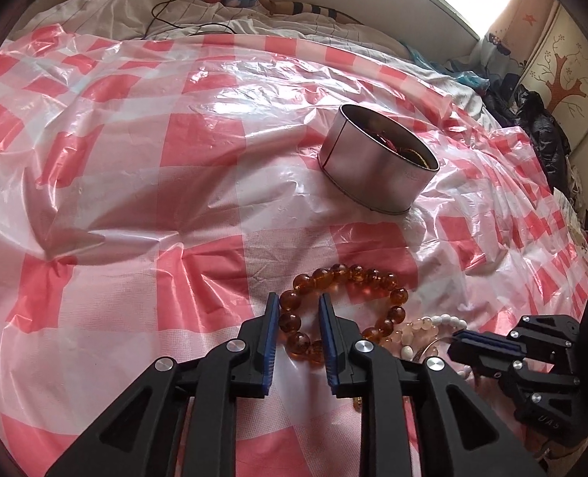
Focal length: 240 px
**How far is the spot at pixel column 307, row 210 from me, looking through this camera?
Options: 9.0 centimeters | 5.3 centimeters | 15.2 centimeters**
15.2 centimeters

**Camera distance of the red-and-white checked plastic sheet at pixel column 144, row 206?
Options: 5.7 centimeters | 53.3 centimeters | 25.3 centimeters | 12.0 centimeters**
12.0 centimeters

**Identify the one closer to the camera: the round metal tin at pixel column 377, row 171 or the spot at pixel column 195, row 334.
Options: the round metal tin at pixel column 377, row 171 | the spot at pixel column 195, row 334**
the spot at pixel column 195, row 334

**Can you estimate how far the spot at pixel column 356, row 436 is from the round metal tin at pixel column 377, row 171?
Options: 16.5 centimeters | 9.8 centimeters**
16.5 centimeters

**Could you estimate how far the spot at pixel column 319, row 366 is from the camera?
Options: 5.2 centimeters | 10.5 centimeters**
10.5 centimeters

**In this picture, how far from the camera is the spot at pixel column 329, row 127?
Options: 20.8 centimeters | 31.9 centimeters**
20.8 centimeters

**Is the separation between the spot at pixel column 428, row 225 and the camera under 30 centimeters?
Options: Yes | No**
Yes

